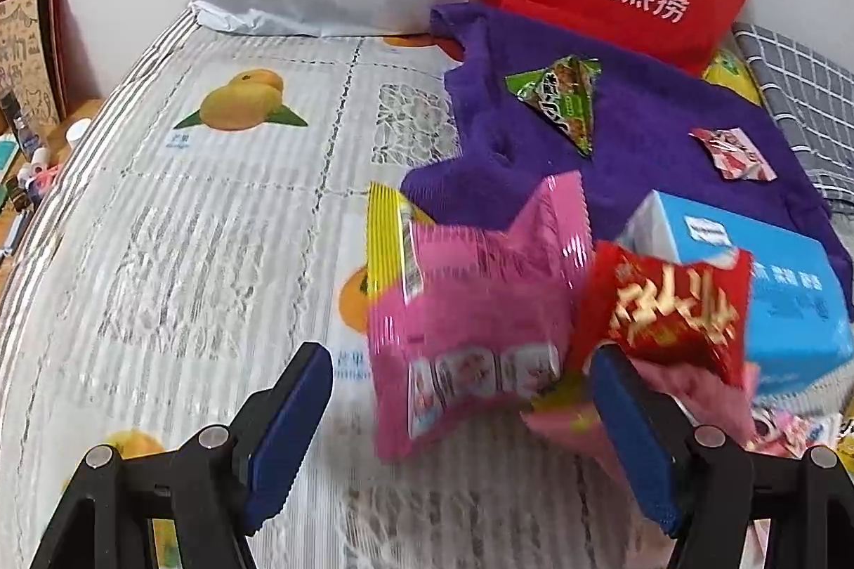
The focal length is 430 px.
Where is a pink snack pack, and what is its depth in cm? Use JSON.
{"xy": [474, 324], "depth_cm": 13.5}
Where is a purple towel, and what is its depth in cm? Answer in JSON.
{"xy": [645, 105], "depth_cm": 35.4}
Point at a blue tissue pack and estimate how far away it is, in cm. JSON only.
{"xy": [798, 327], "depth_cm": 16.2}
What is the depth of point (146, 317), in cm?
15.3
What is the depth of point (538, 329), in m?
0.137
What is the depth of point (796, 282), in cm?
17.8
